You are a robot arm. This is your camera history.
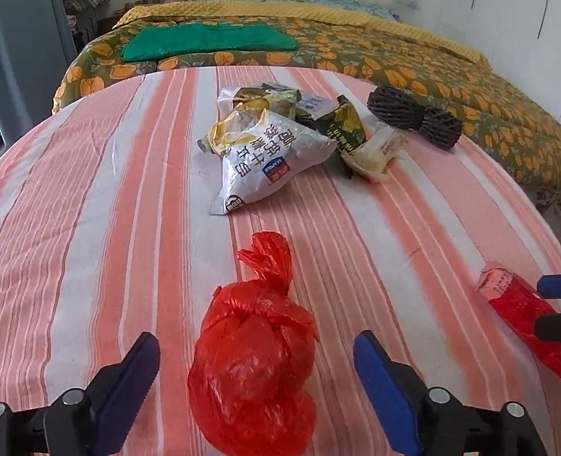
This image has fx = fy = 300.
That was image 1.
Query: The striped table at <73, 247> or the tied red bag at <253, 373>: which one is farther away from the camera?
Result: The striped table.
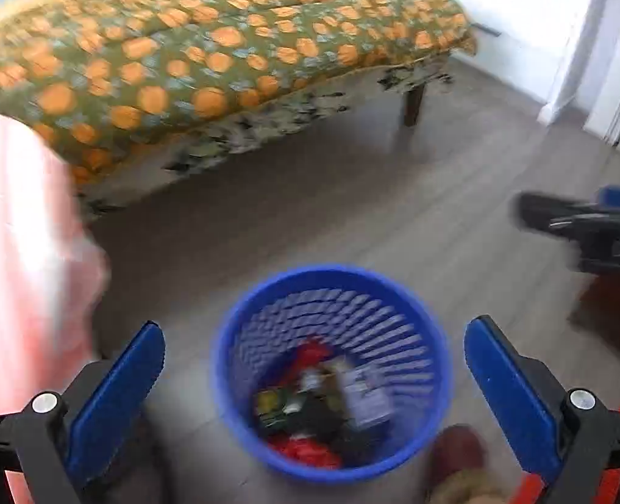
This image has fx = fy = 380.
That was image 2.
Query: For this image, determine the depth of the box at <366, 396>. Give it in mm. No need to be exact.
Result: 508 mm.
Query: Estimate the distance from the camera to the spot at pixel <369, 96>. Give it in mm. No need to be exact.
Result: 910 mm.
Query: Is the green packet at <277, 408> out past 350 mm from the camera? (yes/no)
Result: Yes.
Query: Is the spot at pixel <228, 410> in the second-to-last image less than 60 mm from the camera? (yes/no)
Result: No.
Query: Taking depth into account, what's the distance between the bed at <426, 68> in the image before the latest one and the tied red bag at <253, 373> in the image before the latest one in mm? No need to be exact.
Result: 834 mm.
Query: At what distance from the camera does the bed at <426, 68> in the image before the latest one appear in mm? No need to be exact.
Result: 639 mm.
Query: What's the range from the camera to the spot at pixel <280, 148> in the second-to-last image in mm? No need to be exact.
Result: 178 mm.
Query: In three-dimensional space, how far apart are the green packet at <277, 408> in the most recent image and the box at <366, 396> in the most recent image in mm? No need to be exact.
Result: 129 mm.
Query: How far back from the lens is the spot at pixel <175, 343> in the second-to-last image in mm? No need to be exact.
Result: 129 mm.
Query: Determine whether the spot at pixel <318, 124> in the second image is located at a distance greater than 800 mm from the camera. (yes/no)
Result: Yes.
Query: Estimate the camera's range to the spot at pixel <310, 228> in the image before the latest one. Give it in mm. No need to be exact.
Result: 194 mm.
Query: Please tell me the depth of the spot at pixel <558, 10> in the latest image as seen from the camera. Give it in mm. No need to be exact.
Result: 1057 mm.
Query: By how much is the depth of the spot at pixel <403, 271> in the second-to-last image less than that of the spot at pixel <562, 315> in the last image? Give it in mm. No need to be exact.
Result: 542 mm.
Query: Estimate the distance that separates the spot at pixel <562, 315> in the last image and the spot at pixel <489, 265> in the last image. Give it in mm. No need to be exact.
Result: 225 mm.
